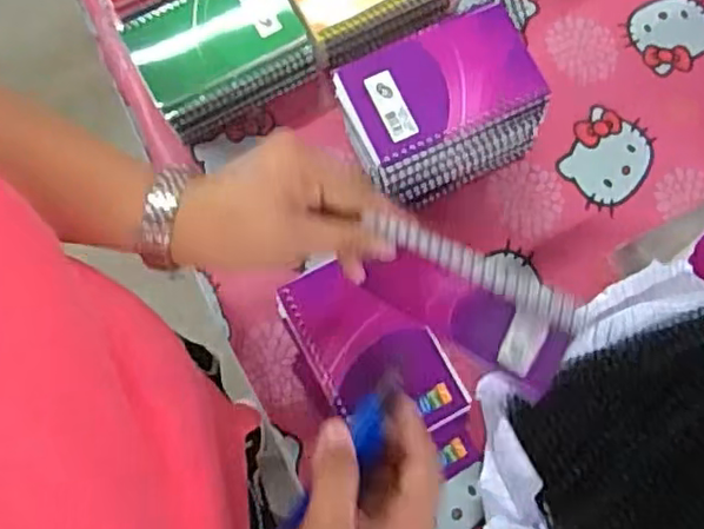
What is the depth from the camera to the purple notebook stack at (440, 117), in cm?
56.6
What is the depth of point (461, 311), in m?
0.407
